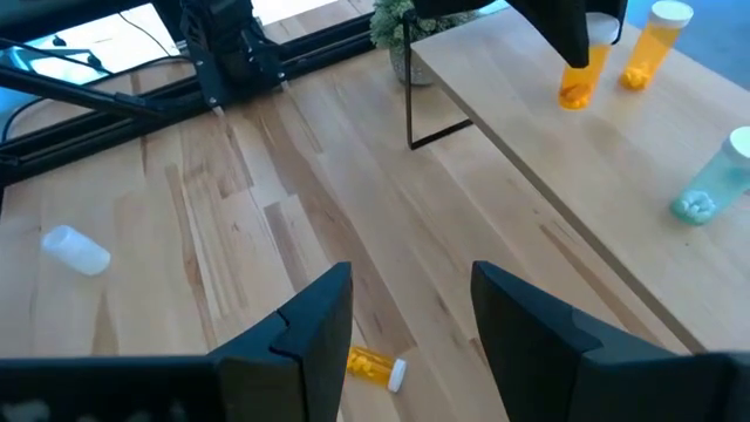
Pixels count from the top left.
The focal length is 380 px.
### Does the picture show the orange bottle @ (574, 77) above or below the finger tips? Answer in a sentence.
The orange bottle @ (574, 77) appears above the finger tips in the picture.

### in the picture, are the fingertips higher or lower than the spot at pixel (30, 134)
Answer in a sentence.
In the picture, the fingertips appear lower than the spot at pixel (30, 134).

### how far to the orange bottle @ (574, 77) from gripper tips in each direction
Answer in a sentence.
The arm brings its fingertips to the orange bottle @ (574, 77) by translating the gripper 13.0 cm to the right, 5.0 cm up and 19.6 cm forward.

